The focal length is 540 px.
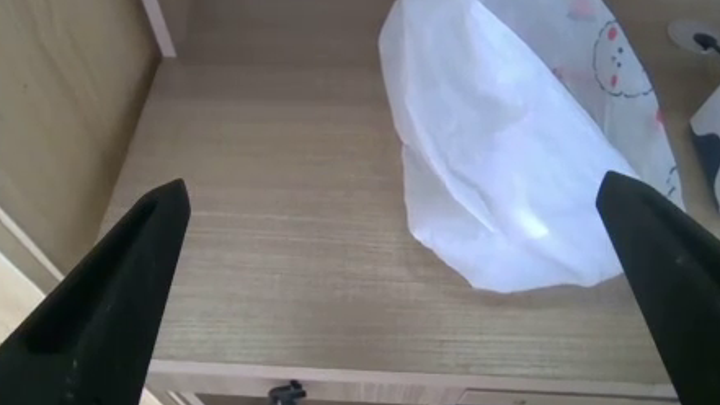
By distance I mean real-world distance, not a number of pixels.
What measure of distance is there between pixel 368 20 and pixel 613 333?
39.9cm

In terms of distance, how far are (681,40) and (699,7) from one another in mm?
73

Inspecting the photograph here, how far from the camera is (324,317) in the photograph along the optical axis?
0.399 meters

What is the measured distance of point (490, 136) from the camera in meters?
0.381

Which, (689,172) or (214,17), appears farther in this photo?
(214,17)

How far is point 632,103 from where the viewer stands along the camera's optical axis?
47.5 cm

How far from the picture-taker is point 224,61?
1.831ft

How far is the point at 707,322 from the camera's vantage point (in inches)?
3.56

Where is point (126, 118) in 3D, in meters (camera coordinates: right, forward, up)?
(-0.228, 0.520, 0.081)

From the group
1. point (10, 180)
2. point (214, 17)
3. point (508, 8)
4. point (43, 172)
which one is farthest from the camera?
point (214, 17)

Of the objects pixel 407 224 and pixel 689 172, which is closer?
pixel 407 224

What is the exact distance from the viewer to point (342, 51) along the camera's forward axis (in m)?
0.573

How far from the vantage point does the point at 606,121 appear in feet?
1.601

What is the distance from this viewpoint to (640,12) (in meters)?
0.627

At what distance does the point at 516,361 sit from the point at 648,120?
23.4 centimetres

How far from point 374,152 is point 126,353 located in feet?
1.347

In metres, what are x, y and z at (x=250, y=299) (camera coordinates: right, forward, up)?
(-0.084, 0.405, -0.074)

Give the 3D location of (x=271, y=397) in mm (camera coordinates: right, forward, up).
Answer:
(-70, 415, -152)

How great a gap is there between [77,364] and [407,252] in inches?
14.47

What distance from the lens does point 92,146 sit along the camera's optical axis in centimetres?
46.9

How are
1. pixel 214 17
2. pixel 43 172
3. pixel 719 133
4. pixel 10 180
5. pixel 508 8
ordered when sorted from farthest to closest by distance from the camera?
pixel 214 17, pixel 508 8, pixel 719 133, pixel 43 172, pixel 10 180

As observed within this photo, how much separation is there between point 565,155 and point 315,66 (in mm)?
283

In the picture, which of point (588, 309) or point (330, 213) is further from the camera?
point (330, 213)
